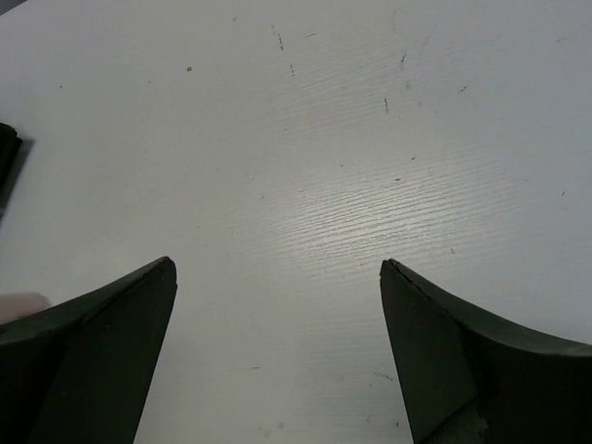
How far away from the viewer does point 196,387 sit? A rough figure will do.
36 cm
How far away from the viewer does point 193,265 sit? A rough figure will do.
38 cm
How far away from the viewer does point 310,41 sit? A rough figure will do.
37 cm
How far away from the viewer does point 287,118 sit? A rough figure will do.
37 cm
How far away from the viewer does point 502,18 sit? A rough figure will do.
31 cm
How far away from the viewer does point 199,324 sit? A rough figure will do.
37 cm
